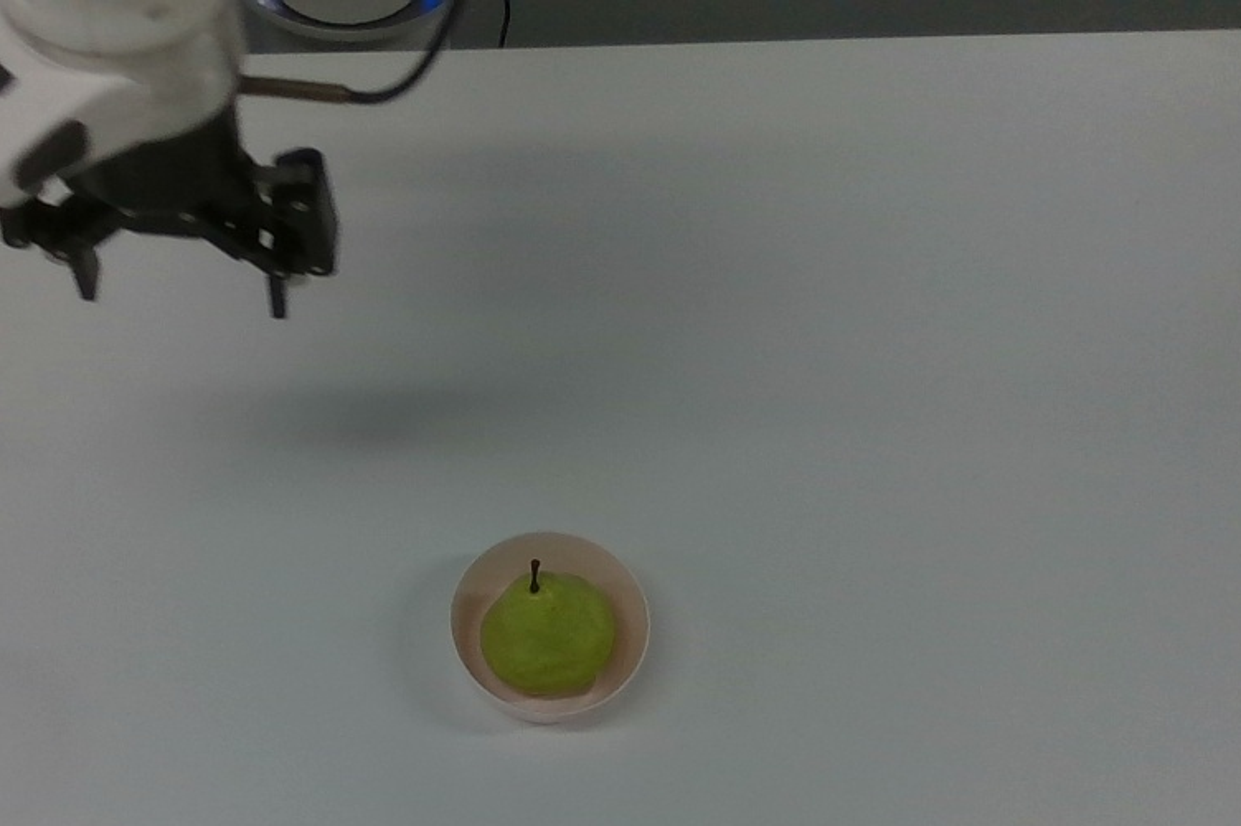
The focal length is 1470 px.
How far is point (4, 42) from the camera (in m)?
0.526
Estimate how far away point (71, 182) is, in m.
0.635
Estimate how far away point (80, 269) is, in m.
0.697
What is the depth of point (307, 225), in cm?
65.0
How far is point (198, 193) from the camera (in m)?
0.607
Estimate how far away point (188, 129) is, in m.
0.574
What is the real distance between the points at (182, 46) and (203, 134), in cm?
5.8
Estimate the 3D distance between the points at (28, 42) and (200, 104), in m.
0.065
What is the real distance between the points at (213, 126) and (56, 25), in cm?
8.8
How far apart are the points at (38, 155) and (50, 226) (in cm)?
15.3
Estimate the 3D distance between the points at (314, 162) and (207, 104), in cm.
9.0
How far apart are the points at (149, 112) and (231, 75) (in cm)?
3.9
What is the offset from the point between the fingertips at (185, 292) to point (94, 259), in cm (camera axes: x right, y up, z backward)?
-4.1, 1.3, 1.5
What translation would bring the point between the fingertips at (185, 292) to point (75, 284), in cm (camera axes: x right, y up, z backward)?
-5.1, 0.1, 1.4
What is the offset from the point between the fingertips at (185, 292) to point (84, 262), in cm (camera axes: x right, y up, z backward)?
-4.1, 0.7, 3.3
